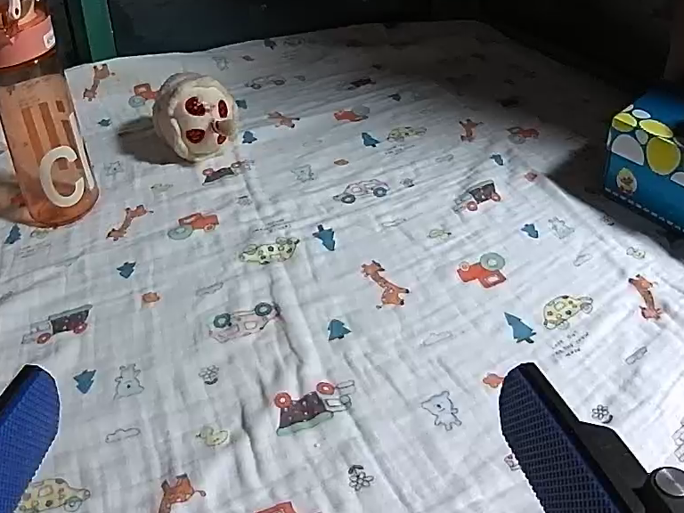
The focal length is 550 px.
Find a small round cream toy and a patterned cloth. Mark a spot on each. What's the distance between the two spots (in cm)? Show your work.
Small round cream toy: at (194, 117), depth: about 52.5 cm
Patterned cloth: at (241, 323), depth: about 38.0 cm
Offset in the image plane: about 18.0 cm
Depth offset = 52.5 - 38.0 = 14.5 cm
Straight-line distance = sqrt(offset in the image plane^2 + depth offset^2) = sqrt(18.0^2 + 14.5^2) = 23.1 cm
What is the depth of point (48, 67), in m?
0.424
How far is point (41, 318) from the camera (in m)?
0.394
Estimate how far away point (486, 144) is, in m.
0.553
